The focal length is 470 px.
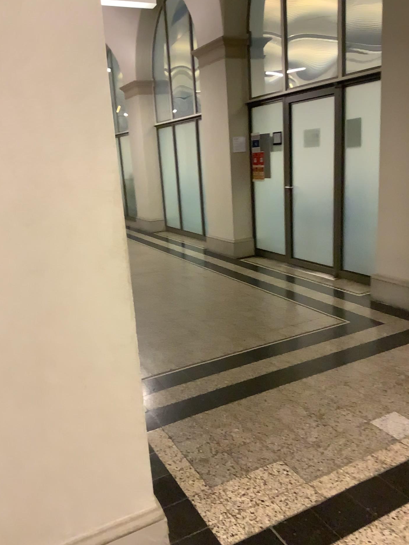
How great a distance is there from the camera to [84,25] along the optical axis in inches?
51.9

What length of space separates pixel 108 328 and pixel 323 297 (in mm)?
3618

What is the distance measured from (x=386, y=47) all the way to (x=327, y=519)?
3757mm

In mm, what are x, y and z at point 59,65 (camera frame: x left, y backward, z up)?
(407, -1310, 585)

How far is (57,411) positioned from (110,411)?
0.18m

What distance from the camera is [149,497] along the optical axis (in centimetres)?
171

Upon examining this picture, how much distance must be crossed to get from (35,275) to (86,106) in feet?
1.70

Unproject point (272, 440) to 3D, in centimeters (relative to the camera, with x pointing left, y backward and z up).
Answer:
(-36, -250, -89)

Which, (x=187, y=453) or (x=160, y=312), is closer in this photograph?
(x=187, y=453)

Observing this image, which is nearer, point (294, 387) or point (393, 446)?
point (393, 446)

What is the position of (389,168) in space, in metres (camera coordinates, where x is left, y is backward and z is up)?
(-1.69, -4.26, 0.95)

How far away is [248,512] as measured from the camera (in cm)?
200

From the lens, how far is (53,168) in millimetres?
1351

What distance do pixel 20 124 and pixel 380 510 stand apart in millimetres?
1988

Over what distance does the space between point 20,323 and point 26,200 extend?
363 millimetres

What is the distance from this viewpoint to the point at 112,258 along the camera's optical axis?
1.48 metres

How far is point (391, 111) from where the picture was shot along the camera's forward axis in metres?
4.12

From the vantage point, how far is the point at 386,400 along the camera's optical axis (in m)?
2.80

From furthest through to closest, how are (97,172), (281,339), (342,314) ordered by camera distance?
(342,314), (281,339), (97,172)

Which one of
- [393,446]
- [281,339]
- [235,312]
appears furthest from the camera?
[235,312]

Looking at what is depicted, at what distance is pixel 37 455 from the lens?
150 centimetres

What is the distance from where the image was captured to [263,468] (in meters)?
2.27
